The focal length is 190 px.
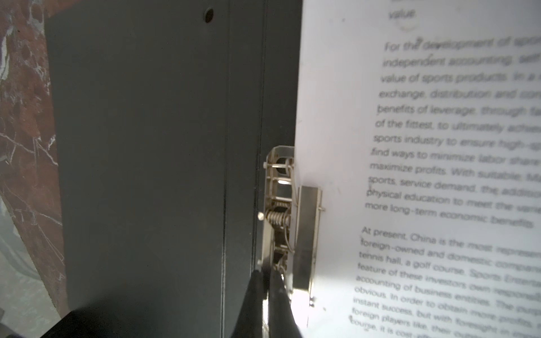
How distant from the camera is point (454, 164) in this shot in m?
0.073

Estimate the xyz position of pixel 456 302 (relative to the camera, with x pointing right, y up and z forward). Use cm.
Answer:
(8.4, -5.4, 8.3)

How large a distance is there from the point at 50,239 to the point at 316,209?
469mm

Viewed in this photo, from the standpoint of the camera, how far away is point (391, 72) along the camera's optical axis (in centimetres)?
7.4

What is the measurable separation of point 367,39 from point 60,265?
53.0cm

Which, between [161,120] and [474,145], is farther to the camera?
[161,120]

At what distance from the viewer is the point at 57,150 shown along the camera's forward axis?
0.770 ft

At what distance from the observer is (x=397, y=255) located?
87mm

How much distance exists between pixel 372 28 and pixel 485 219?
0.082m

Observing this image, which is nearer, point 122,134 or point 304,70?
point 304,70

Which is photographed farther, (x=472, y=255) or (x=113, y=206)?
(x=113, y=206)

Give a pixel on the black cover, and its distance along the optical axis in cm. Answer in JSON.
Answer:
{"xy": [146, 146], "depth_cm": 15.6}

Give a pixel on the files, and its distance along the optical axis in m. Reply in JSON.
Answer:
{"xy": [439, 175], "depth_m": 0.076}

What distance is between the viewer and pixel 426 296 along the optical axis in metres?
0.086

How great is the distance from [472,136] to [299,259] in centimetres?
8.4

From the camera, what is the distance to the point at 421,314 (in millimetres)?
87

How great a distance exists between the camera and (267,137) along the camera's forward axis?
0.109 m

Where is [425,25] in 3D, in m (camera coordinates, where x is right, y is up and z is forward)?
(0.059, 0.050, 0.070)

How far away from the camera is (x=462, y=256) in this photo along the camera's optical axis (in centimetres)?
7.8

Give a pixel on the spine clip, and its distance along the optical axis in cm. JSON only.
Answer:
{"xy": [306, 234], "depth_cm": 9.3}
